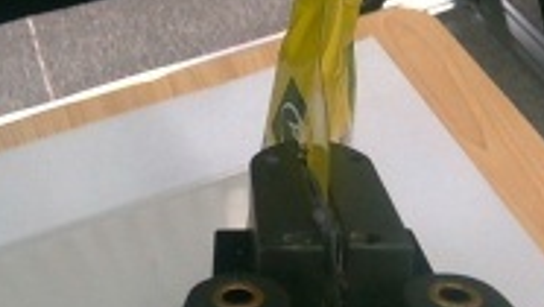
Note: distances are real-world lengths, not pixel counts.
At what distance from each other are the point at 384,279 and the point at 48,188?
34.2cm

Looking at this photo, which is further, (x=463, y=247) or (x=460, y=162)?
(x=460, y=162)

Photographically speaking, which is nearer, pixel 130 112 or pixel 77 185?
pixel 77 185

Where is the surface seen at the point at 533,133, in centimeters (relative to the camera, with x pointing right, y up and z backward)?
(17.3, 1.3, -42.8)

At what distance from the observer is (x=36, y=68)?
1352 mm

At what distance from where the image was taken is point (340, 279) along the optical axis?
3.18 inches

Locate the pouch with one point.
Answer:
(314, 39)

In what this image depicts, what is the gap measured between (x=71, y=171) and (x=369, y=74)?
208 millimetres

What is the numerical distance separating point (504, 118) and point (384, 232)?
0.383 metres

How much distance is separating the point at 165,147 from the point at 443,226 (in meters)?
0.176

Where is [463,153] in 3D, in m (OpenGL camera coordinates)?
(0.117, 0.000, -0.394)

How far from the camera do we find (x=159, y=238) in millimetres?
283

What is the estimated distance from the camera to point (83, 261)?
0.273 metres

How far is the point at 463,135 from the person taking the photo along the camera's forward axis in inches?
16.71

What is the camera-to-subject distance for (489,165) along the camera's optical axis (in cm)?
41.0

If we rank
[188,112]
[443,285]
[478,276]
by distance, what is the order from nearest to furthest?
1. [443,285]
2. [478,276]
3. [188,112]

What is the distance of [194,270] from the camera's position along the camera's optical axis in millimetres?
307

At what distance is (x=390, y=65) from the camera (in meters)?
0.444
